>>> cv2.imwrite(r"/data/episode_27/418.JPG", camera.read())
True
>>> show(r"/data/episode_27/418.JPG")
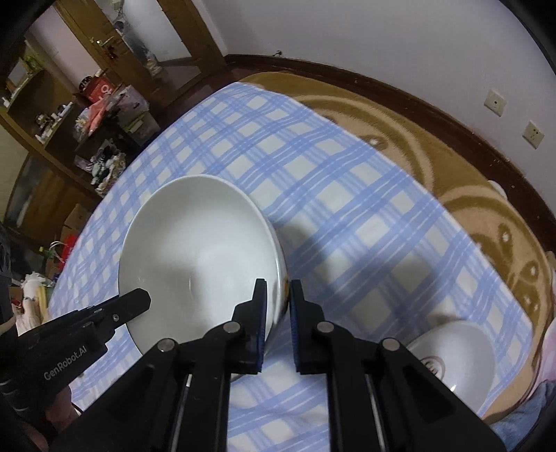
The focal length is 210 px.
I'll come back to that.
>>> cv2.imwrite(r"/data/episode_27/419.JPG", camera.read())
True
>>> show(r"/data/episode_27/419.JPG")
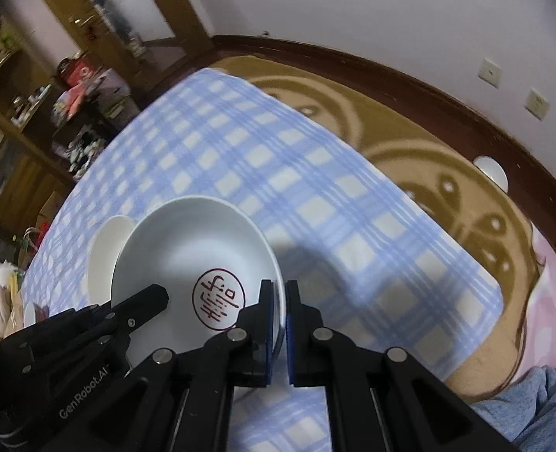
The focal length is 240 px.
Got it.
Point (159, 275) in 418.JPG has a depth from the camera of 16.3 cm.
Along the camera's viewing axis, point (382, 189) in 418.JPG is 20.7 cm out.
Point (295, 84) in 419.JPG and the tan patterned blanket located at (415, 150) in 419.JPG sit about 22.5 cm from each other.
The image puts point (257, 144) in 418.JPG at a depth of 27.5 cm.
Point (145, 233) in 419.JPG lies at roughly 13.7 cm from the camera.
